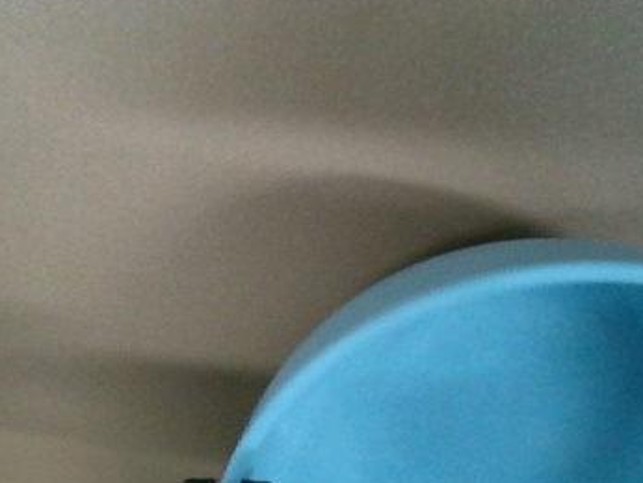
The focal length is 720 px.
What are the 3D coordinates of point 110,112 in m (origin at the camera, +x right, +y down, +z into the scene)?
(-0.048, -0.029, 0.161)

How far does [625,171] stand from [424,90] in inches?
1.93

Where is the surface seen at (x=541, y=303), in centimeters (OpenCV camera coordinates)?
(5.2, 1.5, 17.6)

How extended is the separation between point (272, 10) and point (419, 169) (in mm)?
47

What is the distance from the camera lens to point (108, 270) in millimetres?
175

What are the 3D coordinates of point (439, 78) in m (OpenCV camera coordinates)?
(0.025, -0.035, 0.158)

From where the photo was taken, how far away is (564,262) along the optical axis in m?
0.13

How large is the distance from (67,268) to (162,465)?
0.06 meters

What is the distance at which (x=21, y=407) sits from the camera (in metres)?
0.19

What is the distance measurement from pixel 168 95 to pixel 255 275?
4.7 cm

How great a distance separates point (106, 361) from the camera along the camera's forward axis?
0.18 metres

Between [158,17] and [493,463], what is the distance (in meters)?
0.14

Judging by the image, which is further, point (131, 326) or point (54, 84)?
point (131, 326)

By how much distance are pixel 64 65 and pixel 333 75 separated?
5.9cm

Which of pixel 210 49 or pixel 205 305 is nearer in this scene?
pixel 210 49

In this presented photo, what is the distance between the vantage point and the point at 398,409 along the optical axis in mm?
188

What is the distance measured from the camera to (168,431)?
0.637 ft

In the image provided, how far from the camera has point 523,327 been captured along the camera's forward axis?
0.587 ft

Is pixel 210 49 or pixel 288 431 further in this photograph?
pixel 288 431

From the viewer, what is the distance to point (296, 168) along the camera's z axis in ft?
0.54

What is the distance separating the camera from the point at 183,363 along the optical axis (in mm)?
186
